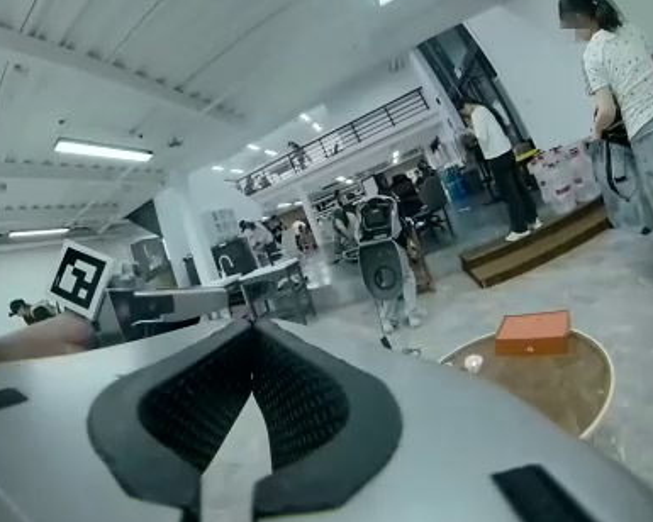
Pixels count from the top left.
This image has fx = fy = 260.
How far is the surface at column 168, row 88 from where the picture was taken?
1.81m.
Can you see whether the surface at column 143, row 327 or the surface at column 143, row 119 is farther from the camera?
The surface at column 143, row 119.
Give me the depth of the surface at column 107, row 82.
1.17m.
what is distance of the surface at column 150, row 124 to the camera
2.25m.
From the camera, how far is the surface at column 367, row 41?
2.46m.
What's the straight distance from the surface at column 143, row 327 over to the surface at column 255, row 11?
2.43m.
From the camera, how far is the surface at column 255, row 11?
1.41m.
